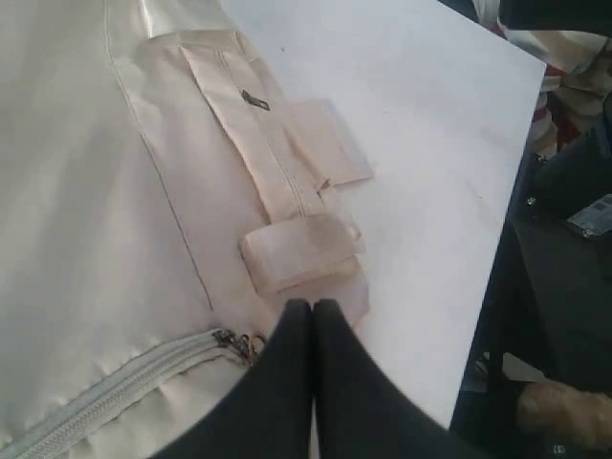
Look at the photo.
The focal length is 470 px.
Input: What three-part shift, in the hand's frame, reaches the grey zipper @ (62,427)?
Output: The gripper-frame move from the fingertips to the grey zipper @ (62,427) is 14.2cm to the left, 14.4cm down and 11.3cm forward.
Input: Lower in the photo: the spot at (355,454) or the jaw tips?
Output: In the photo, the spot at (355,454) appears lower than the jaw tips.
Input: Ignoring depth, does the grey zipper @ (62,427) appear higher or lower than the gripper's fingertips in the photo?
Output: In the photo, the grey zipper @ (62,427) appears lower than the gripper's fingertips.
